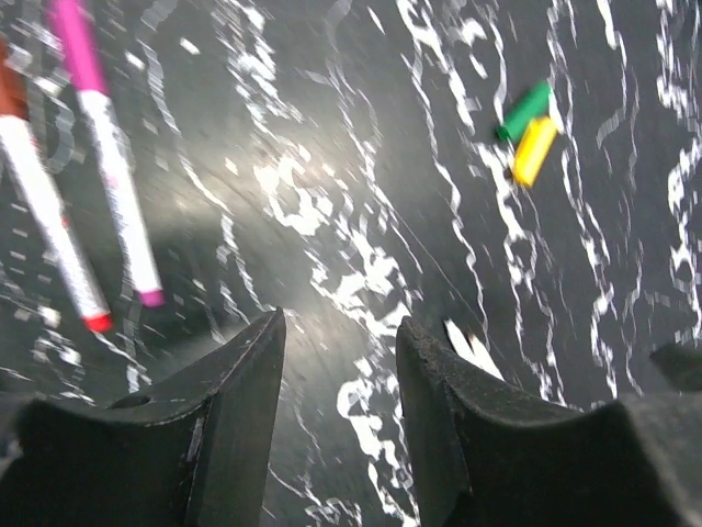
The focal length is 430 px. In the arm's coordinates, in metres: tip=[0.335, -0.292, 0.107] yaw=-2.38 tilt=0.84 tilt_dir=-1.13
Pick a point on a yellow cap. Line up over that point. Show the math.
Yellow cap: at (542, 131)
Where the gripper would land: (284, 287)
Gap right in the picture: about 0.160 m
Gap up in the picture: about 0.094 m
Picture right, in the arm's axes = (cos(yaw), sin(yaw)) = (cos(-2.38), sin(-2.38)) = (-0.724, -0.690)
Picture up, in the arm's axes = (-sin(yaw), cos(yaw)) = (0.690, -0.724)
Move = gap right * picture right + gap up * picture up = 0.160 * (-0.724, -0.690) + 0.094 * (0.690, -0.724) = (-0.051, -0.178) m
Target = tip + move = (0.335, -0.292) + (-0.051, -0.178) = (0.284, -0.470) m
Distance to move = sqrt((-0.051)^2 + (-0.178)^2) = 0.185 m
Lined up to begin with (within 0.02 m)? 0.185 >= 0.02, so no
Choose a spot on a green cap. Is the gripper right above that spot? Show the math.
Green cap: at (532, 107)
Where the gripper would land: (284, 287)
Gap right in the picture: about 0.152 m
Gap up in the picture: about 0.108 m
Picture right, in the arm's axes = (cos(yaw), sin(yaw)) = (cos(-2.38), sin(-2.38)) = (-0.724, -0.690)
Picture up, in the arm's axes = (-sin(yaw), cos(yaw)) = (0.690, -0.724)
Move = gap right * picture right + gap up * picture up = 0.152 * (-0.724, -0.690) + 0.108 * (0.690, -0.724) = (-0.036, -0.183) m
Target = tip + move = (0.335, -0.292) + (-0.036, -0.183) = (0.299, -0.475) m
Distance to move = sqrt((-0.036)^2 + (-0.183)^2) = 0.187 m
Lined up (within 0.02 m)? 0.187 >= 0.02, so no
